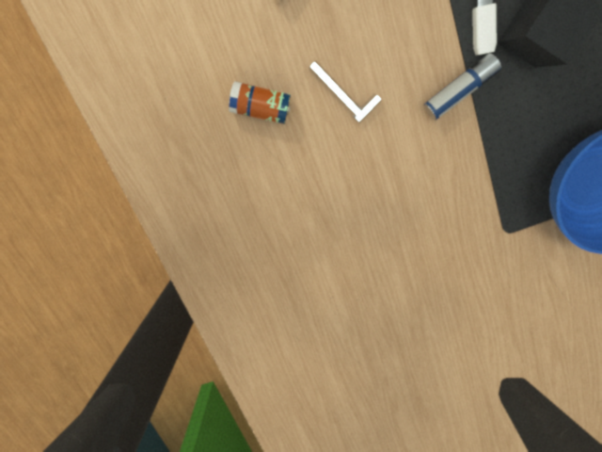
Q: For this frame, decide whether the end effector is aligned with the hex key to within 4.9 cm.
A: no
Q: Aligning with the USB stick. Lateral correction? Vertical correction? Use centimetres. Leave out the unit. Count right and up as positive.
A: 14.8, 12.9
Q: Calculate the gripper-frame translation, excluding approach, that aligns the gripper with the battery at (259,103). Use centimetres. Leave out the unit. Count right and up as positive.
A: -4.0, 7.0
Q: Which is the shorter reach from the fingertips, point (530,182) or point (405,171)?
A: point (405,171)
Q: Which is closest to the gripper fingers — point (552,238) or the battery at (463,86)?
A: battery at (463,86)
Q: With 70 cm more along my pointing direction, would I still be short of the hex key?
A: no
